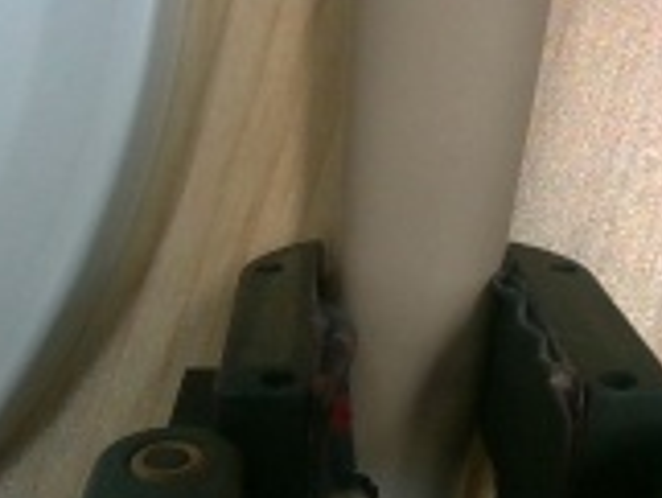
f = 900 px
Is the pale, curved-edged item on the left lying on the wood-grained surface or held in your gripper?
Not held in the gripper
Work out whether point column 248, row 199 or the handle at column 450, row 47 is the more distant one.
point column 248, row 199
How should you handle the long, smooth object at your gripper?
Close your jaws firmly but gently around it so it doesn't slip or twist.
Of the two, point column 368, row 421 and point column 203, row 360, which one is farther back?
point column 203, row 360
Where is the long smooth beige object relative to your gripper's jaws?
Between the two jaws
